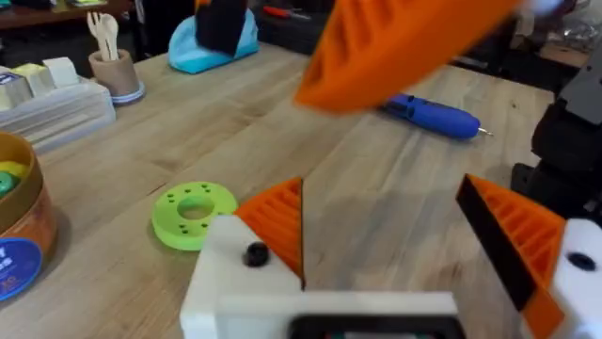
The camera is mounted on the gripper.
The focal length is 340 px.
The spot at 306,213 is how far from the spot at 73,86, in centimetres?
~37.0cm
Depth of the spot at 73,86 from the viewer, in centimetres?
~47.5cm
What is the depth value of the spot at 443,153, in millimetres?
~531mm
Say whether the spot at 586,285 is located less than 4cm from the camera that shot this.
no
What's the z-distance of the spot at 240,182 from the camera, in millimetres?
~431mm
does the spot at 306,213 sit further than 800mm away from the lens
no
